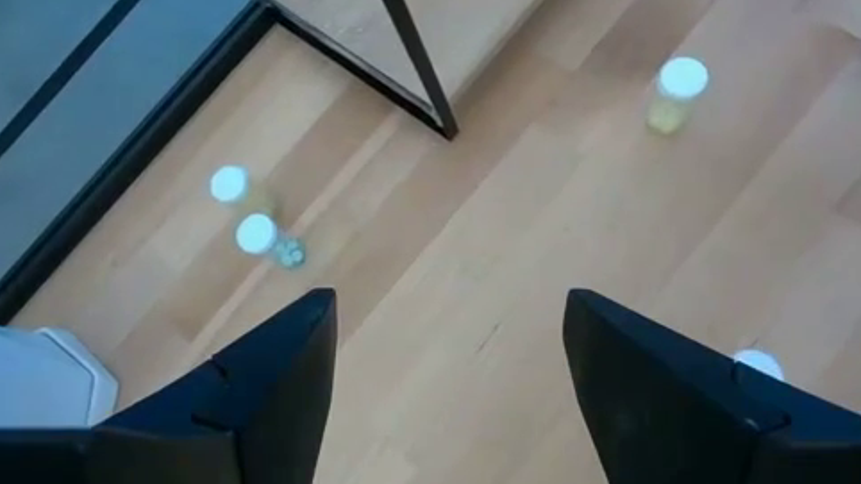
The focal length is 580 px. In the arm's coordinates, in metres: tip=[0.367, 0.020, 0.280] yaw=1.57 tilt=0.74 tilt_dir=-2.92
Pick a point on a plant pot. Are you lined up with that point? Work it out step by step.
Plant pot: pixel (27, 379)
Spot straight below the gripper: (500, 408)
Error right in the image ≈ -0.299 m
Error up in the image ≈ 0.016 m
Image right, in the arm's axes = (cos(yaw), sin(yaw)) = (cos(1.57), sin(1.57)) = (0.001, 1.000)
Image up, in the arm's axes = (-sin(yaw), cos(yaw)) = (-1.000, 0.001)
Move = error right × image right + error up × image up = -0.299 × (0.001, 1.000) + 0.016 × (-1.000, 0.001) = (-0.016, -0.299) m
Target = tip + move = (0.367, 0.020) + (-0.016, -0.299) = (0.351, -0.279) m
Length of the move = √((-0.016)² + (-0.299)²) = 0.299 m
Lined up (within 0.02 m)? 0.299 ≥ 0.02, so no
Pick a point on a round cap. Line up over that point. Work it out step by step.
Round cap: pixel (683, 81)
Spot straight below the gripper: (500, 408)
Error right in the image ≈ 0.121 m
Error up in the image ≈ 0.180 m
Image right, in the arm's axes = (cos(yaw), sin(yaw)) = (cos(1.57), sin(1.57)) = (0.001, 1.000)
Image up, in the arm's axes = (-sin(yaw), cos(yaw)) = (-1.000, 0.001)
Move = error right × image right + error up × image up = 0.121 × (0.001, 1.000) + 0.180 × (-1.000, 0.001) = (-0.180, 0.121) m
Target = tip + move = (0.367, 0.020) + (-0.180, 0.121) = (0.187, 0.141) m
Length of the move = √((-0.180)² + 0.121²) = 0.217 m
Lined up already (within 0.02 m)? 0.217 ≥ 0.02, so no
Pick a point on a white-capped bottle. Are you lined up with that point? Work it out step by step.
White-capped bottle: pixel (261, 242)
Spot straight below the gripper: (500, 408)
Error right in the image ≈ -0.147 m
Error up in the image ≈ 0.103 m
Image right, in the arm's axes = (cos(yaw), sin(yaw)) = (cos(1.57), sin(1.57)) = (0.001, 1.000)
Image up, in the arm's axes = (-sin(yaw), cos(yaw)) = (-1.000, 0.001)
Move = error right × image right + error up × image up = -0.147 × (0.001, 1.000) + 0.103 × (-1.000, 0.001) = (-0.103, -0.147) m
Target = tip + move = (0.367, 0.020) + (-0.103, -0.147) = (0.264, -0.127) m
Length of the move = √((-0.103)² + (-0.147)²) = 0.179 m
Lined up (within 0.02 m)? 0.179 ≥ 0.02, so no
